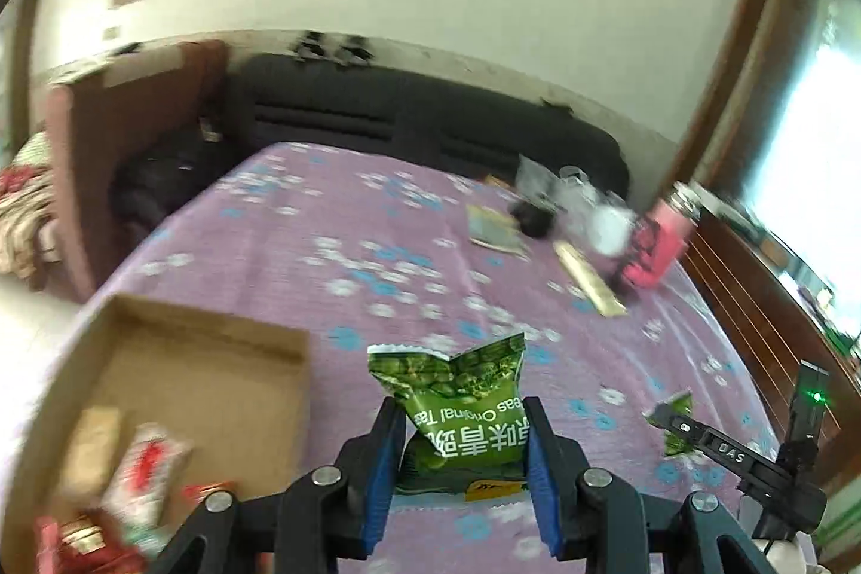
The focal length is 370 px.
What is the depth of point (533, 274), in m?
0.48
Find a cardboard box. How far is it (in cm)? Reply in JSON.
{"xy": [225, 381], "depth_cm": 23.3}
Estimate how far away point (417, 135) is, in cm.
128.3
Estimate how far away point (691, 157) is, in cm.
131.5
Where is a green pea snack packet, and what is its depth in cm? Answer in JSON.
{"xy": [464, 408], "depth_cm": 10.5}
